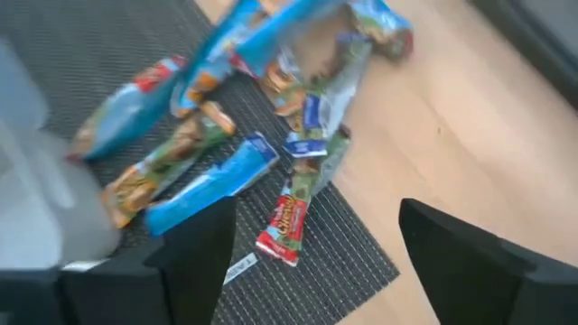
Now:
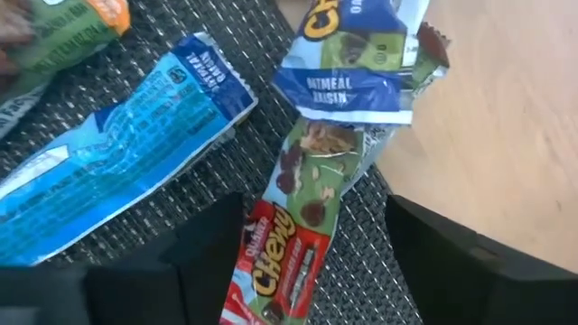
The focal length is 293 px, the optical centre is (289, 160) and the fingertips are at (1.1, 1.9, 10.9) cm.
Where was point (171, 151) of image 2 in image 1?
[245, 174]
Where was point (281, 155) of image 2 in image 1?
[288, 176]
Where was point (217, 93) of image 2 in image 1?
[263, 153]
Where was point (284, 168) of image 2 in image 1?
[289, 179]
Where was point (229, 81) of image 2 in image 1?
[268, 149]
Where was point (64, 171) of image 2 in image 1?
[207, 182]
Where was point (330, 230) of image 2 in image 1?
[307, 200]
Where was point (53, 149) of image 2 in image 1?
[203, 175]
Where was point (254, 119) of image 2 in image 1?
[277, 166]
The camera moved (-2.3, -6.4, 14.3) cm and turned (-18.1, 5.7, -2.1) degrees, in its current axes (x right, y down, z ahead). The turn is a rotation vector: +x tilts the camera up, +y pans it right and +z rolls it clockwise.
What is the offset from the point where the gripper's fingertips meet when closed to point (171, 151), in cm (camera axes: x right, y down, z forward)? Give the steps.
Match in image 1: (245, 174)
Lens distortion: small
With the camera's turn undone = (245, 174) rotated by (18.1, -5.7, 2.1) degrees = (213, 76)
Parallax in y = 76 - 151 = -75 px
Pixels from centre = 76 - 160 = -84 px
Depth = (focal length · move down - pixels from centre · move ahead) / parallax = (293 · (-6.4) - (-84) · 14.3) / (-75) = (-1875.2 - (-1201.2)) / (-75) = -674 / (-75) = 9.0 cm
Right of the camera = (x - centre x) · depth / focal length = (171 - 289) · 9.0 / 293 = -3.6 cm
Down from the camera = (y - centre y) · depth / focal length = (151 - 160) · 9.0 / 293 = -0.3 cm
From the fingertips = (right, down, depth) - fingertips = (-3.6, -0.3, 9.0) - (1.1, 1.9, 10.9) = (-4.7, -2.2, -1.9) cm
Between the fingers? no
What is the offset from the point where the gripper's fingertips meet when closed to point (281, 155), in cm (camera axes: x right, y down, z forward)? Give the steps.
Match in image 1: (288, 176)
Lens distortion: small
With the camera's turn undone = (288, 176) rotated by (18.1, -5.7, 2.1) degrees = (259, 81)
Parallax in y = 81 - 155 = -74 px
Pixels from centre = 81 - 160 = -79 px
Depth = (focal length · move down - pixels from centre · move ahead) / parallax = (293 · (-6.4) - (-79) · 14.3) / (-74) = (-1875.2 - (-1129.7)) / (-74) = -745.5 / (-74) = 10.1 cm
Right of the camera = (x - centre x) · depth / focal length = (281 - 289) · 10.1 / 293 = -0.3 cm
Down from the camera = (y - centre y) · depth / focal length = (155 - 160) · 10.1 / 293 = -0.2 cm
From the fingertips = (right, down, depth) - fingertips = (-0.3, -0.2, 10.1) - (1.1, 1.9, 10.9) = (-1.4, -2.1, -0.8) cm
Between the fingers? no
